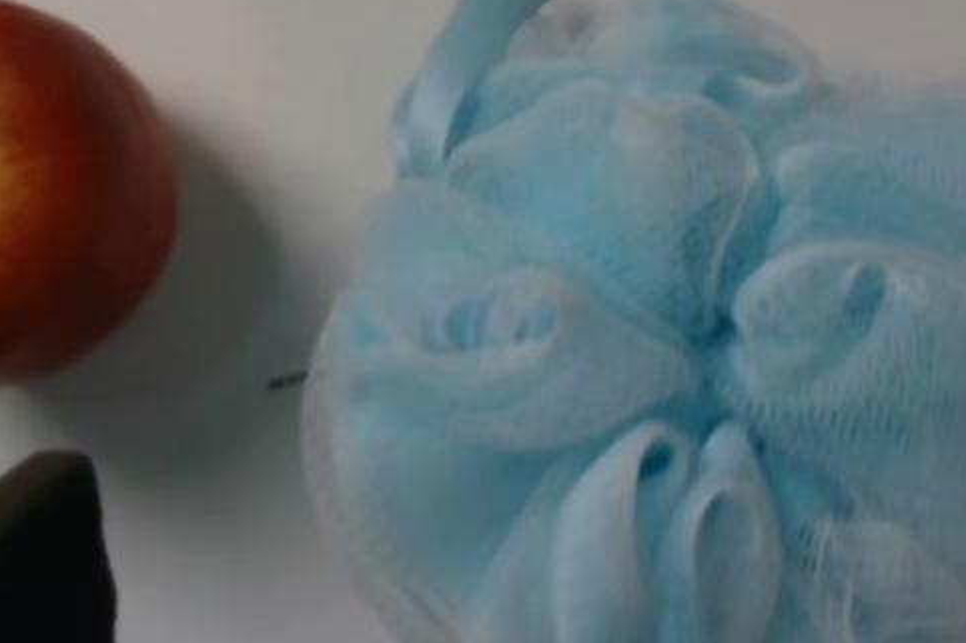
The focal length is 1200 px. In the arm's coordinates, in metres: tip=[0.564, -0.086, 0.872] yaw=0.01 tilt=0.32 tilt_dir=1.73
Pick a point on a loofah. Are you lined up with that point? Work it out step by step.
Loofah: at (702, 349)
Where the gripper would land: (587, 367)
Gap right in the image ~ 0.016 m
Gap up in the image ~ 0.001 m
Image right, in the arm's axes = (cos(yaw), sin(yaw)) = (cos(0.01), sin(0.01)) = (1.000, 0.010)
Image up, in the arm's axes = (-sin(yaw), cos(yaw)) = (-0.010, 1.000)
Move = gap right * image right + gap up * image up = 0.016 * (1.000, 0.010) + 0.001 * (-0.010, 1.000) = (0.016, 0.001) m
Target = tip + move = (0.564, -0.086) + (0.016, 0.001) = (0.580, -0.085) m
Distance to move = sqrt(0.016**2 + 0.001**2) = 0.016 m
Lined up (within 0.02 m)? 0.016 < 0.02, so yes
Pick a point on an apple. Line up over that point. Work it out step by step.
Apple: at (11, 187)
Where the gripper would land: (587, 367)
Gap right in the image ~ -0.100 m
Gap up in the image ~ 0.022 m
Image right, in the arm's axes = (cos(yaw), sin(yaw)) = (cos(0.01), sin(0.01)) = (1.000, 0.010)
Image up, in the arm's axes = (-sin(yaw), cos(yaw)) = (-0.010, 1.000)
Move = gap right * image right + gap up * image up = -0.100 * (1.000, 0.010) + 0.022 * (-0.010, 1.000) = (-0.100, 0.021) m
Target = tip + move = (0.564, -0.086) + (-0.100, 0.021) = (0.464, -0.065) m
Distance to move = sqrt((-0.100)**2 + 0.021**2) = 0.102 m
Lined up before the move (within 0.02 m)? 0.102 >= 0.02, so no
